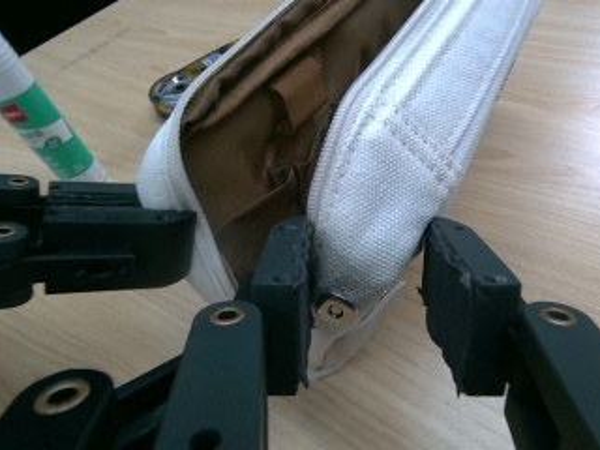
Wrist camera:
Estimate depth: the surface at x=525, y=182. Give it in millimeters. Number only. 212
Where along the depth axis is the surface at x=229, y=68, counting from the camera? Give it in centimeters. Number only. 11.5
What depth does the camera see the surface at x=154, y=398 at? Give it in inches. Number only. 2.5
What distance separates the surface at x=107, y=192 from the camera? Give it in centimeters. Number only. 11.7
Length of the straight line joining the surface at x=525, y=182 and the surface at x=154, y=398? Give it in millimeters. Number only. 214
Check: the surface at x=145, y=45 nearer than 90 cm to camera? yes
